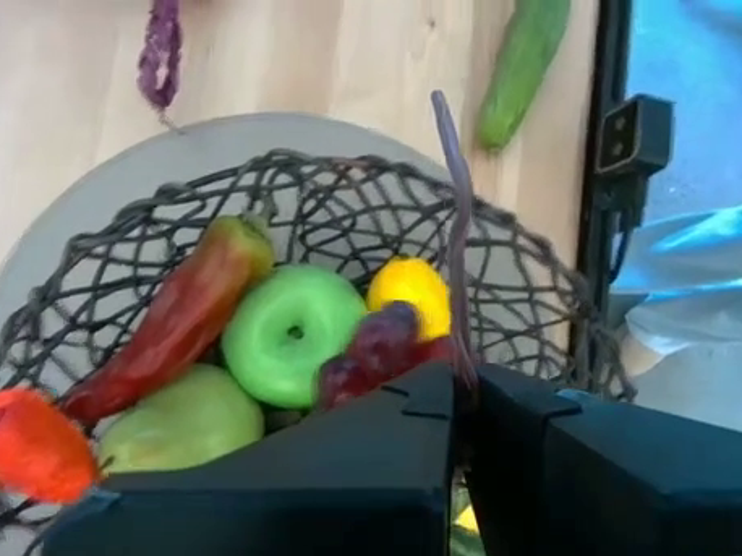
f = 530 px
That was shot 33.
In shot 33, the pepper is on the left.
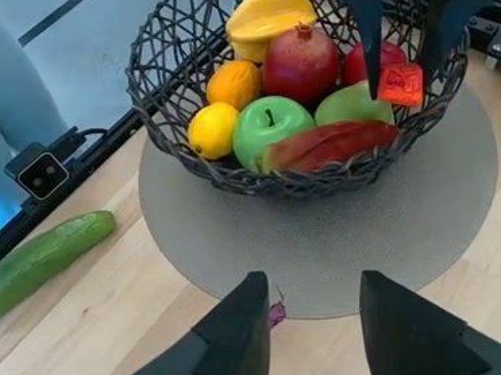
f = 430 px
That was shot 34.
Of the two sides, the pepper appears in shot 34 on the right.
